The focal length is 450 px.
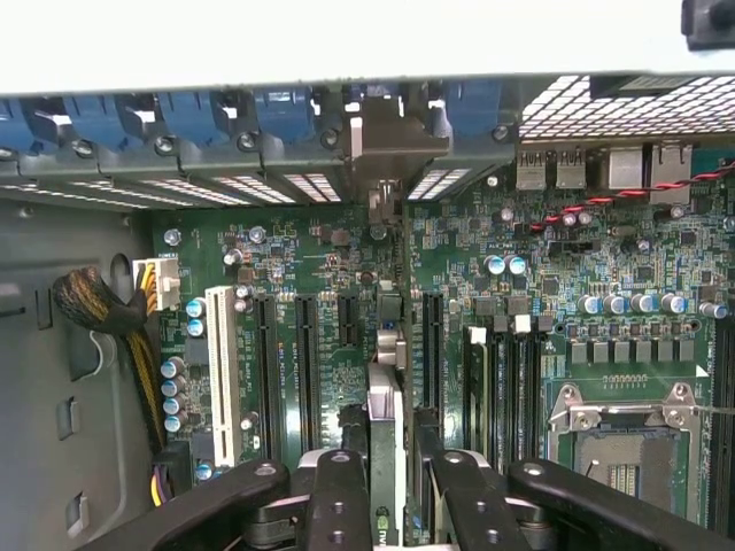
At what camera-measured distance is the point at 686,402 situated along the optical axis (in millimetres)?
223

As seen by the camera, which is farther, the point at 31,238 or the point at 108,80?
the point at 31,238

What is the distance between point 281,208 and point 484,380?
0.421 feet

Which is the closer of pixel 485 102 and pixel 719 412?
pixel 485 102

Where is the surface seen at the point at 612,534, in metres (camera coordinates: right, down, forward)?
(0.044, 0.046, 0.080)

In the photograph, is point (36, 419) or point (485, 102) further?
point (36, 419)

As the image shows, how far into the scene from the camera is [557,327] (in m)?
0.221

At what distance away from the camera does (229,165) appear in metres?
0.111

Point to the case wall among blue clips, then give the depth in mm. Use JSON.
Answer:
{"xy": [173, 116], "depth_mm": 96}

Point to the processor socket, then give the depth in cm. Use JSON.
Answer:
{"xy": [627, 436], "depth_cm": 22.3}

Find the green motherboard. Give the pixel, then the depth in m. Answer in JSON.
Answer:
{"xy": [310, 265], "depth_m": 0.221}

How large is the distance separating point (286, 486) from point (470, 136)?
91mm

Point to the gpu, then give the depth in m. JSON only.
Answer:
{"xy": [384, 436], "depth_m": 0.137}

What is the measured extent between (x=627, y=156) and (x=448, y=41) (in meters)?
0.155

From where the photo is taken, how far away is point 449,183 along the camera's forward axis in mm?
154

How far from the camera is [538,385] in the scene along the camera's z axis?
0.222 metres

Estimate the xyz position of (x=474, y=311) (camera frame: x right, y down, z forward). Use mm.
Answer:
(53, 15, 219)

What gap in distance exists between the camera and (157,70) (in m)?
0.068

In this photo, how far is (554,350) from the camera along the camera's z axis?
222 millimetres

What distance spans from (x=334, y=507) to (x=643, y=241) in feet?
0.627

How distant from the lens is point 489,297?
21.9 cm
